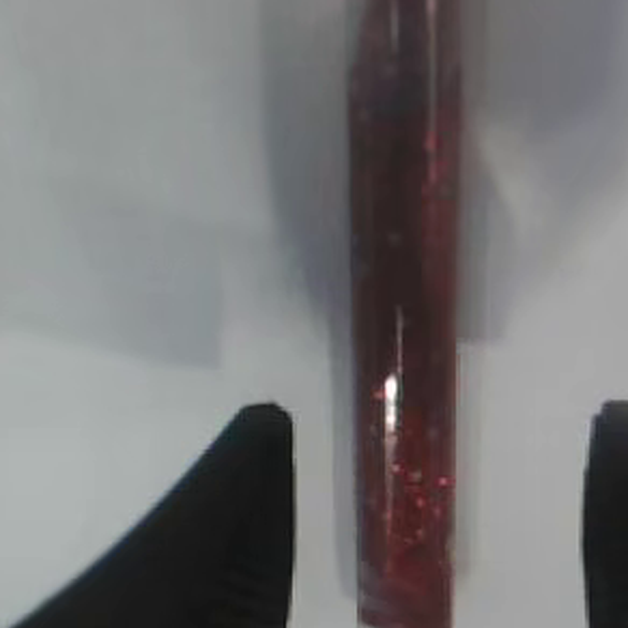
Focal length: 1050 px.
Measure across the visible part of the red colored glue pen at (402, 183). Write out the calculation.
Real size ≈ 1.3 cm
Edges: (351, 183), (457, 183)
Size in pixels = 457 − 351 = 106 px
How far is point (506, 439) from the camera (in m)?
0.154
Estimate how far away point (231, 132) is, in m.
0.134
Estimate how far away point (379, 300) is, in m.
0.134
